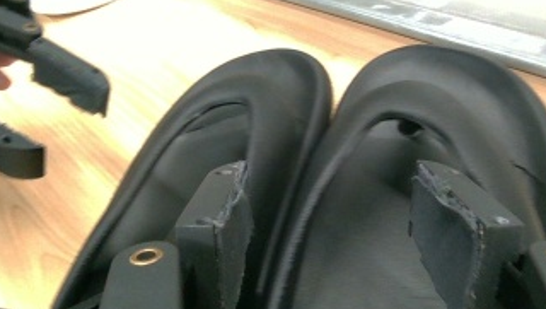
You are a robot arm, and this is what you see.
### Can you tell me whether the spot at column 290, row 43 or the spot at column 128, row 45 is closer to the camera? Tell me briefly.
The spot at column 290, row 43 is closer to the camera.

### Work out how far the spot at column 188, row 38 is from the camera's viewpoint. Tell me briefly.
Somewhere near 32.8 cm.

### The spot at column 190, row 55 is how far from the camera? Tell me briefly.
It's 31.4 cm away.

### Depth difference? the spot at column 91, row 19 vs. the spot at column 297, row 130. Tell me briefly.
About 23.3 cm further away.

